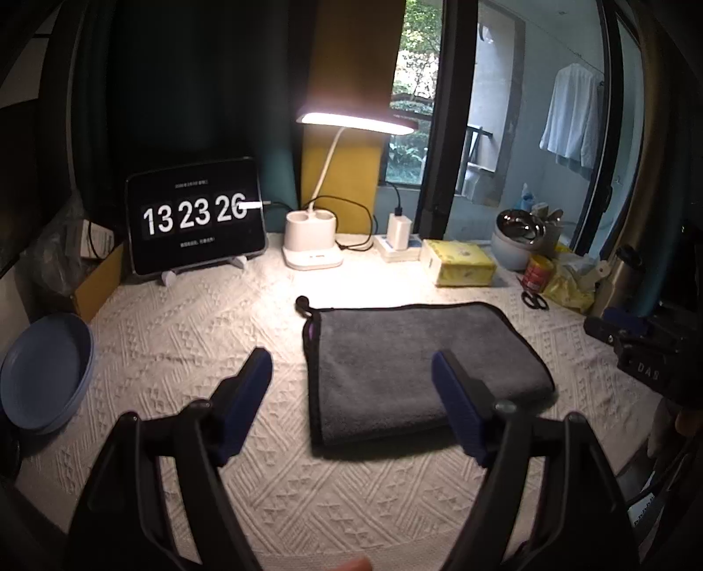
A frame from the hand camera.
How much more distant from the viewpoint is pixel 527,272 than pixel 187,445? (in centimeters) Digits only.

42.0

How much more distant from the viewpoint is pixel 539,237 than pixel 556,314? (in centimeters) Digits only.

6.9

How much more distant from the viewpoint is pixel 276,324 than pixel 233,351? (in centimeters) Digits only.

4.8

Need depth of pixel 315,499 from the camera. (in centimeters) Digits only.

16.6

